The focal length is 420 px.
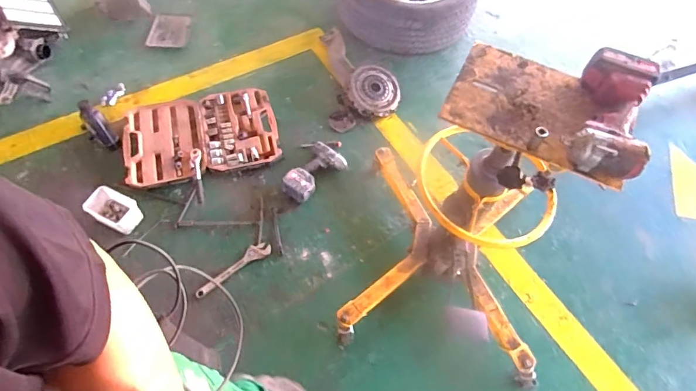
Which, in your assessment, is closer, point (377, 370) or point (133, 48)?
point (377, 370)

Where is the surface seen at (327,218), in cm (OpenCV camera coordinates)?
(-7.5, 8.4, 154.2)

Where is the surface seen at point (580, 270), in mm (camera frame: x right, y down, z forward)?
(800, 259, 1431)

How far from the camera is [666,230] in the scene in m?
1.591

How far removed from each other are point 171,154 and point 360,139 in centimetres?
74.6

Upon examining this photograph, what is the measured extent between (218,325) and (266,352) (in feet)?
0.589

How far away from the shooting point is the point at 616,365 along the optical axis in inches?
53.20

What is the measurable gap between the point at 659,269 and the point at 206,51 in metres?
2.021

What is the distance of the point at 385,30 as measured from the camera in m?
1.842

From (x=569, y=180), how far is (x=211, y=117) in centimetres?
144.8

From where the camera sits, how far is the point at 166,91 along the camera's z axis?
173.5 cm

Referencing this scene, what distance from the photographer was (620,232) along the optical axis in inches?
55.89

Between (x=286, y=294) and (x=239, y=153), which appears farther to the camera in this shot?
(x=239, y=153)

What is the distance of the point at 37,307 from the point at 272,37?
188.6 cm

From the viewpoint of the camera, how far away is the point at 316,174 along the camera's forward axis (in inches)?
64.55

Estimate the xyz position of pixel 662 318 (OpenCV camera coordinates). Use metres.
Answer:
(1.041, 0.406, 1.377)

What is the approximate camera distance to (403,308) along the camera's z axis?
140.9 centimetres

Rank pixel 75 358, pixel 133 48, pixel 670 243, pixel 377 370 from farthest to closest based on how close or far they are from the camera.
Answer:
1. pixel 133 48
2. pixel 670 243
3. pixel 377 370
4. pixel 75 358

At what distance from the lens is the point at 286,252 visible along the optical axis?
1.468m

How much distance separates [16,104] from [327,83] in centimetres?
122.6

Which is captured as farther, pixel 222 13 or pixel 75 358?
pixel 222 13

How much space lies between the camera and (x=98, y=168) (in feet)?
5.027

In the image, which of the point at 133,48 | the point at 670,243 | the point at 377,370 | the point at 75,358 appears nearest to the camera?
the point at 75,358
